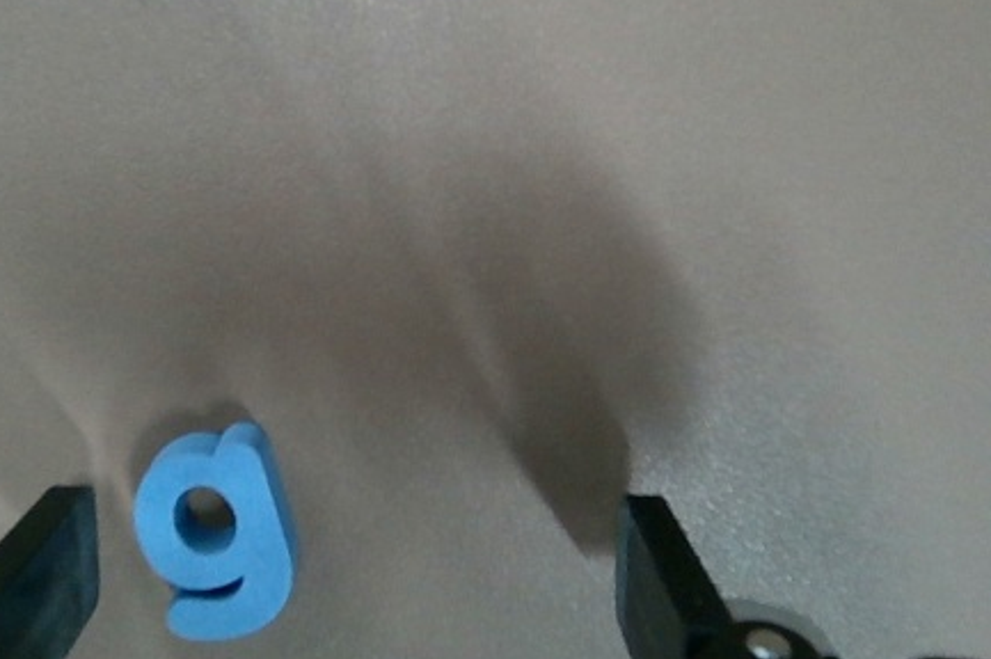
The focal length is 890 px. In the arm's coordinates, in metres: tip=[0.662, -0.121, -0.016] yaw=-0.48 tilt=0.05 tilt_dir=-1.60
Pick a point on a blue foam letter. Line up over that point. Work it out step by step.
Blue foam letter: at (232, 573)
Where the gripper would land: (359, 534)
Gap right in the image ≈ -0.020 m
Gap up in the image ≈ 0.003 m
Image right, in the arm's axes = (cos(yaw), sin(yaw)) = (cos(-0.48), sin(-0.48)) = (0.887, -0.462)
Image up, in the arm's axes = (-sin(yaw), cos(yaw)) = (0.462, 0.887)
Move = gap right * image right + gap up * image up = -0.020 * (0.887, -0.462) + 0.003 * (0.462, 0.887) = (-0.016, 0.012) m
Target = tip + move = (0.662, -0.121) + (-0.016, 0.012) = (0.646, -0.109) m
Length of the move = sqrt((-0.016)^2 + 0.012^2) = 0.02000 m
Lined up before moving (within 0.02 m)? 0.02000 >= 0.02, so no
